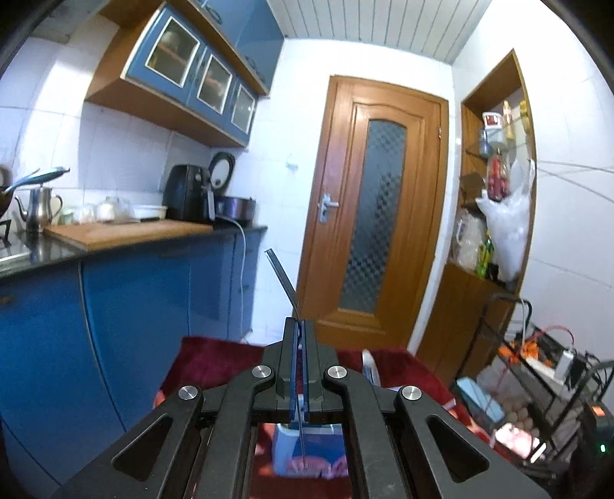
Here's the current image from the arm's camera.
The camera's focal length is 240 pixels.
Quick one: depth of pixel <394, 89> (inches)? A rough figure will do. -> 48in
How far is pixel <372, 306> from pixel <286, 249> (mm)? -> 693mm
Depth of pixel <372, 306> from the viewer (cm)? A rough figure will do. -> 153cm
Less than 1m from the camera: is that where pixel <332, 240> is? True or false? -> false
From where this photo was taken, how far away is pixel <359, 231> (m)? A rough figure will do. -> 1.45m
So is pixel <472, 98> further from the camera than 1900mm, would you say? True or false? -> false
